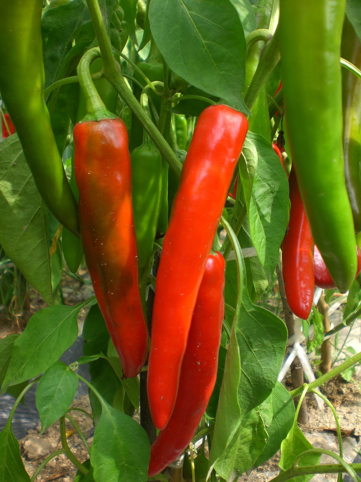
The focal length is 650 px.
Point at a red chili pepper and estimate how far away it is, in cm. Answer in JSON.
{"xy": [191, 247], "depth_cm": 30.5}
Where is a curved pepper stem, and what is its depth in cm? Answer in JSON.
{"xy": [91, 89], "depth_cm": 31.8}
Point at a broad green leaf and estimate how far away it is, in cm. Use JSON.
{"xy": [254, 373], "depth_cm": 33.9}
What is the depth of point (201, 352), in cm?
33.8
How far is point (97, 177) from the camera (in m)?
0.312
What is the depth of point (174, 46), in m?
0.302
